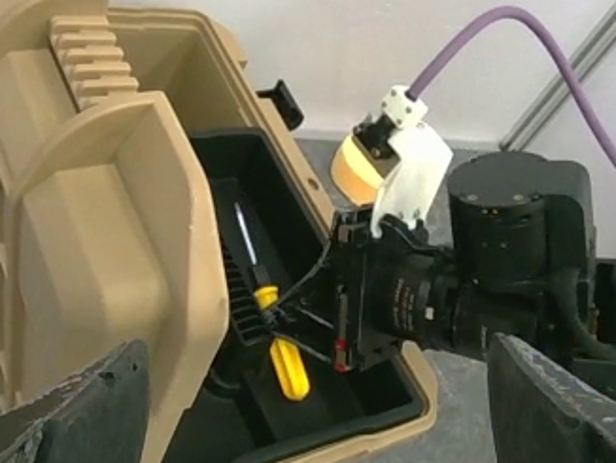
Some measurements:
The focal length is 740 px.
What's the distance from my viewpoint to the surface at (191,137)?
I'd say 599 mm.
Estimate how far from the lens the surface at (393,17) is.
The depth is 888 mm.
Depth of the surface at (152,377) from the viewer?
That's 240 mm.
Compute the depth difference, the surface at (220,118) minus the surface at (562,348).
313 mm farther.
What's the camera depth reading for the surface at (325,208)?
About 608 mm.
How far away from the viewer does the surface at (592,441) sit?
91 mm, roughly.
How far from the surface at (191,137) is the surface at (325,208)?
The distance is about 122 mm.
